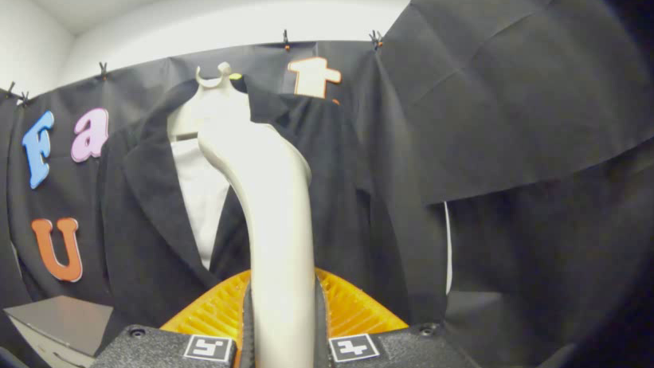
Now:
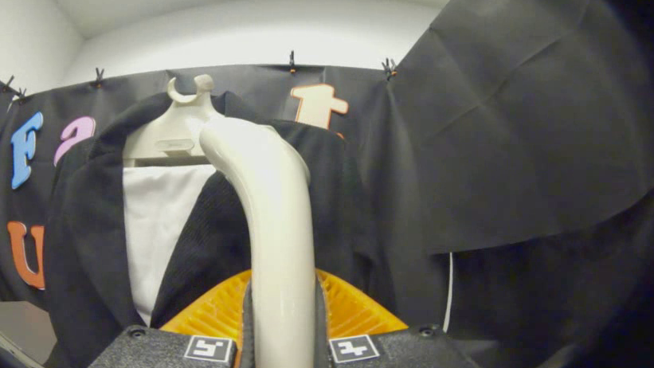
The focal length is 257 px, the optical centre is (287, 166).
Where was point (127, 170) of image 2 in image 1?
[173, 144]
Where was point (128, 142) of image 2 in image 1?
[169, 122]
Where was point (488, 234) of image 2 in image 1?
[474, 184]
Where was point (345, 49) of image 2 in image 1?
[333, 23]
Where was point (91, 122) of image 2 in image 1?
[103, 113]
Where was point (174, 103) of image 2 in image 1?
[200, 87]
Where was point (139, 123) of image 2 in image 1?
[175, 106]
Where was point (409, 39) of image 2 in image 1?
[393, 11]
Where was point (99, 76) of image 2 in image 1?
[103, 69]
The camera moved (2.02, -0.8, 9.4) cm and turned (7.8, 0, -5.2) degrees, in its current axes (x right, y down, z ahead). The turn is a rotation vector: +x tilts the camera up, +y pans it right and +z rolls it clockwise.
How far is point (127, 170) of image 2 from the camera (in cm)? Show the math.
Match in image 1: (173, 144)
Lens distortion: too large to triangulate
Depth by eye ≈ 23.8 cm
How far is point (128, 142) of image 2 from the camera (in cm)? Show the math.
Match in image 1: (169, 122)
Lens distortion: too large to triangulate
Depth by eye ≈ 27.3 cm
